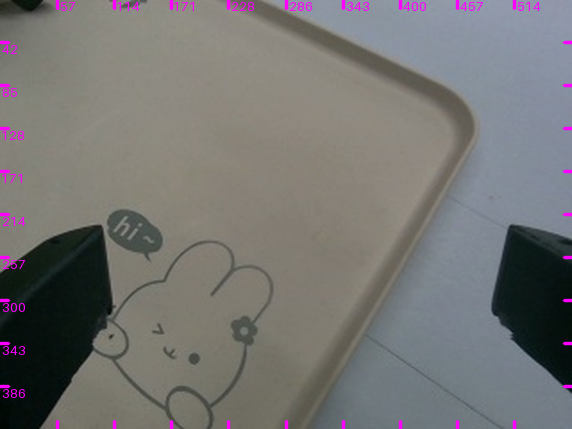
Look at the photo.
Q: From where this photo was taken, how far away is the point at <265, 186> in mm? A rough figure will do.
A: 210 mm.
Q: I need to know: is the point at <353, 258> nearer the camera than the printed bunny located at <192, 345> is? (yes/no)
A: No.
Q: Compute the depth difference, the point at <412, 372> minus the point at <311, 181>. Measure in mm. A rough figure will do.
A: -42 mm.
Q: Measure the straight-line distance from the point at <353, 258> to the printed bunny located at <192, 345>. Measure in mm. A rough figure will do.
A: 87 mm.
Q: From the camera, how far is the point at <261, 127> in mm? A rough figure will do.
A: 231 mm.
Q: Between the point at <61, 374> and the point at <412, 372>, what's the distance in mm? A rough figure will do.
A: 147 mm.
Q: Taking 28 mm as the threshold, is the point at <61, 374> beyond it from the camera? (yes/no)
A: Yes.
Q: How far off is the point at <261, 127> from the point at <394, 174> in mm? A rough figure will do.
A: 81 mm.
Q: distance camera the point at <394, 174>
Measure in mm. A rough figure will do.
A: 223 mm.
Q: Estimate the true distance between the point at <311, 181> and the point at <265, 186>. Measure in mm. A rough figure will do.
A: 26 mm.
